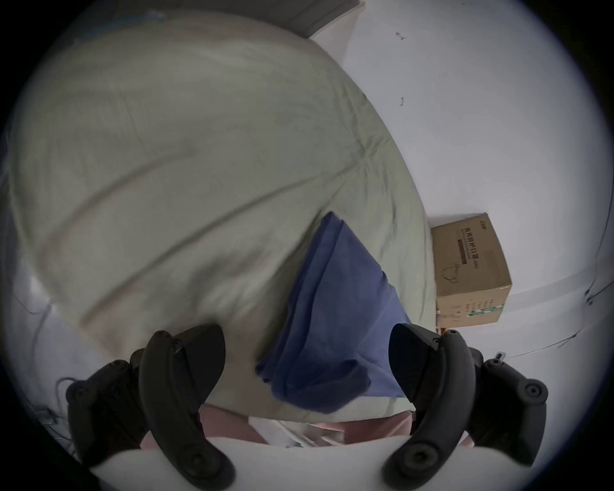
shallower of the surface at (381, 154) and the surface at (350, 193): the surface at (350, 193)
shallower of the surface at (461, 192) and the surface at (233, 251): the surface at (233, 251)
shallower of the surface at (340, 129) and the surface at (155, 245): the surface at (155, 245)
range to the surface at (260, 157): 14 cm
